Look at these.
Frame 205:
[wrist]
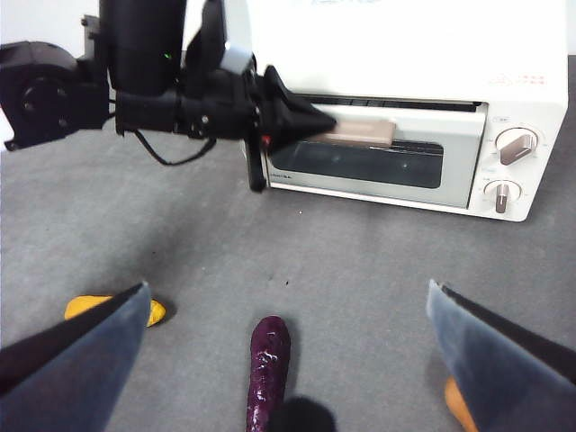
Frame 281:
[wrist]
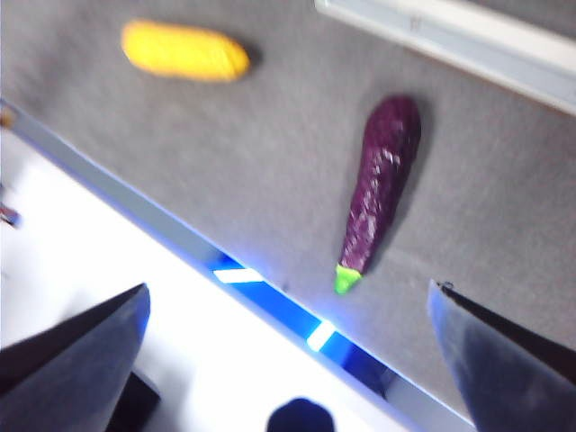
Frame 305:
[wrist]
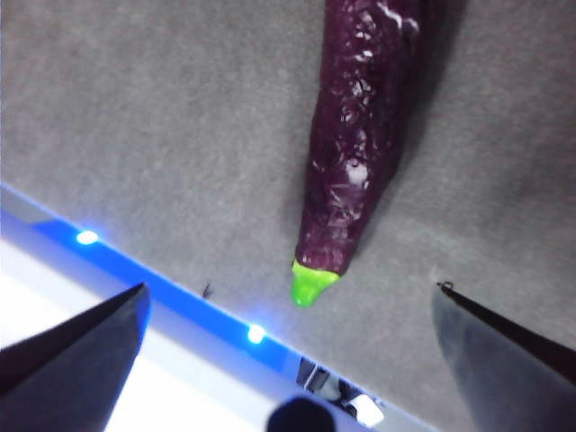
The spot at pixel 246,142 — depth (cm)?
About 19.1 centimetres.
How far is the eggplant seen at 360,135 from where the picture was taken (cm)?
14.3 centimetres.
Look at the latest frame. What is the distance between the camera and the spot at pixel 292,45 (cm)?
I'd estimate 17.6 centimetres.
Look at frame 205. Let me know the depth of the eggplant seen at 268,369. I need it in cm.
Approximately 42.7 centimetres.
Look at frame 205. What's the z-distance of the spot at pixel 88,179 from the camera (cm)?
It's 73.1 centimetres away.
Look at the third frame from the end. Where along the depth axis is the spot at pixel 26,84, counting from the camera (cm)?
The camera is 28.7 centimetres from the spot at pixel 26,84.
